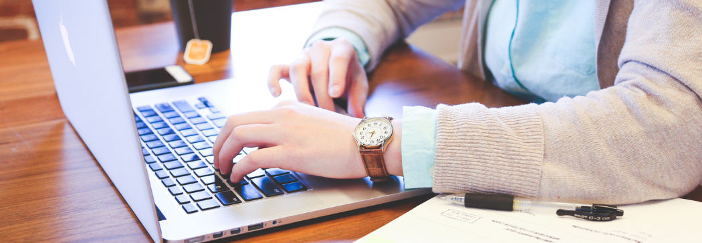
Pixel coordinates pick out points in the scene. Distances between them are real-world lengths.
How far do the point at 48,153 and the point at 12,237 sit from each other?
0.21m

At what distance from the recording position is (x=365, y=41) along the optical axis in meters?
0.93

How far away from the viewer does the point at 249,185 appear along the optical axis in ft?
1.79

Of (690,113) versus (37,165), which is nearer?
(690,113)

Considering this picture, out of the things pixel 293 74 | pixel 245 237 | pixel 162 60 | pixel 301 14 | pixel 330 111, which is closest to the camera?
pixel 245 237

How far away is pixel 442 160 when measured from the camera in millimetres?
531

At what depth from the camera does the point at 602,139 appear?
529 millimetres

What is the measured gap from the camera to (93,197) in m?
0.56

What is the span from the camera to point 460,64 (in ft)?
3.66

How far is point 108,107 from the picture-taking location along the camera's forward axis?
0.46 meters

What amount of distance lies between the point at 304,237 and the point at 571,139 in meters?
0.29

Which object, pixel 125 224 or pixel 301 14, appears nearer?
pixel 125 224

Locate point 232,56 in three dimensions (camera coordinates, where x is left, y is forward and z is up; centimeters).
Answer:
(25, 106, 14)

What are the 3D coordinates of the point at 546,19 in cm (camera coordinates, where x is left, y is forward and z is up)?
(-32, 82, 17)

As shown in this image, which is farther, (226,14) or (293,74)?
(226,14)

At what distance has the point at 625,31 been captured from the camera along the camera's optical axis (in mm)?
667

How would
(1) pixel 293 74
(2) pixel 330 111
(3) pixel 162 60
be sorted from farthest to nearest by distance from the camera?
(3) pixel 162 60 > (1) pixel 293 74 > (2) pixel 330 111

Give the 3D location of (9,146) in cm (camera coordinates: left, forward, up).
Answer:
(47, 70, -3)

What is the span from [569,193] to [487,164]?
89 mm

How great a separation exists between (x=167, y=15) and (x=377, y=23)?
2.87 ft

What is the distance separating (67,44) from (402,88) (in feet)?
1.70

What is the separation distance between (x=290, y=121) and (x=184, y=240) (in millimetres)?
188

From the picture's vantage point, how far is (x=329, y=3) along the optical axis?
1.05 meters
